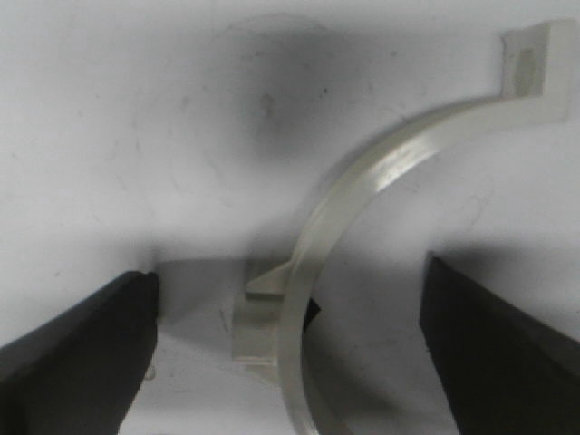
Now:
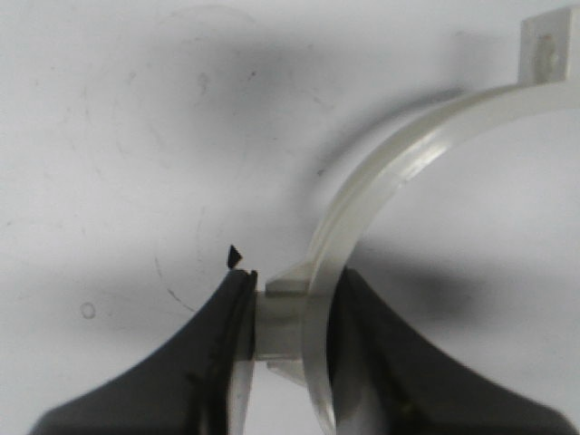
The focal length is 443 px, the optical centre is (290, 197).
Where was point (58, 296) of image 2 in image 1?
hidden
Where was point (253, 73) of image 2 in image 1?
[325, 90]
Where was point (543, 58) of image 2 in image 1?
moved
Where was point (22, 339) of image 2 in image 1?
hidden
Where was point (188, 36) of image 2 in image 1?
[249, 52]
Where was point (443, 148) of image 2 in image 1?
moved
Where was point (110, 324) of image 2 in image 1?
[169, 385]
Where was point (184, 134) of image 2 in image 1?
[246, 166]
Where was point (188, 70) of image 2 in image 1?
[249, 91]
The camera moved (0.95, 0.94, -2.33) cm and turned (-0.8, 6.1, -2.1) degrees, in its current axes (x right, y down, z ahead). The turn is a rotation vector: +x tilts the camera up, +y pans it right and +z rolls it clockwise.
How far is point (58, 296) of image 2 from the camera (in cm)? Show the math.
Same point in image 1: hidden, so can't triangulate
Depth by eye ≈ 15.1 cm
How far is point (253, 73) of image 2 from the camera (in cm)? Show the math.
Same point in image 1: (325, 90)
Lens distortion: small
With the camera's turn undone = (325, 90) rotated by (0.8, -6.1, 2.1) degrees = (282, 84)
Shift in x = 282 - 253 = 29 px
Pixels from centre = 282 - 290 = -8 px
Depth = (focal length × move right - pixels from centre × move ahead) / shift = (443 × 0.95 - (-8) × (-2.33)) / 29 = (420.85 - 18.64) / 29 = 402.21 / 29 = 13.9 cm
